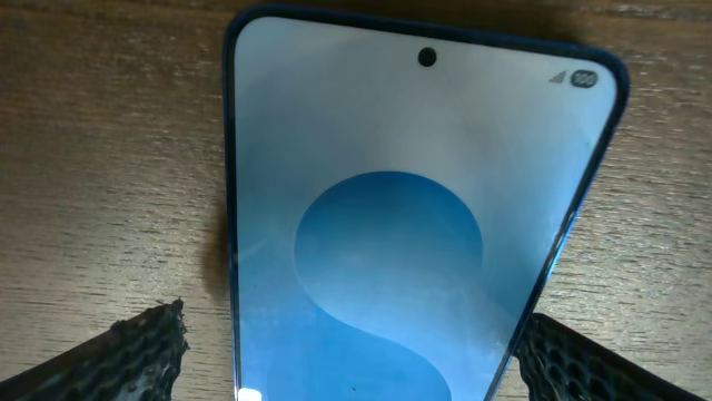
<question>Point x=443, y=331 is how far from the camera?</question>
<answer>Looks like 0.095 m.</answer>
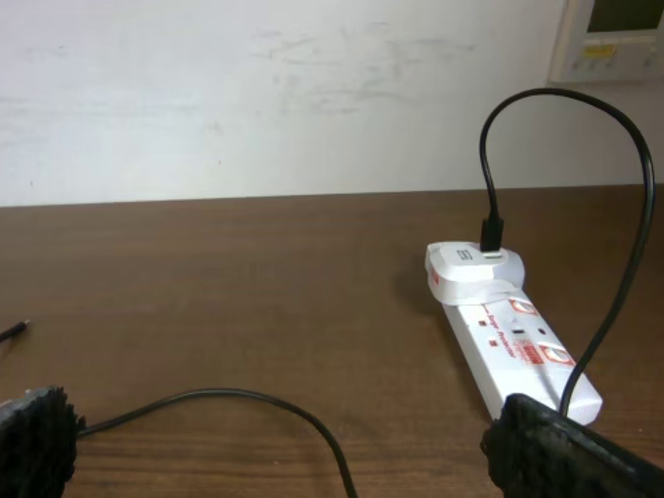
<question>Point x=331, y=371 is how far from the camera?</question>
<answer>Looks like 0.338 m.</answer>
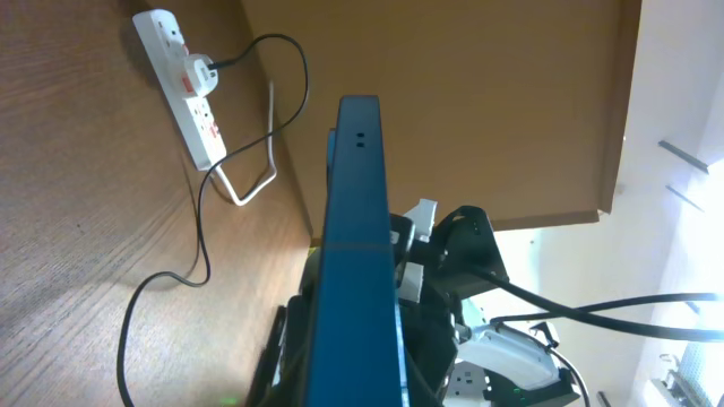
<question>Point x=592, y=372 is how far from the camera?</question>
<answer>Looks like 3.715 m.</answer>
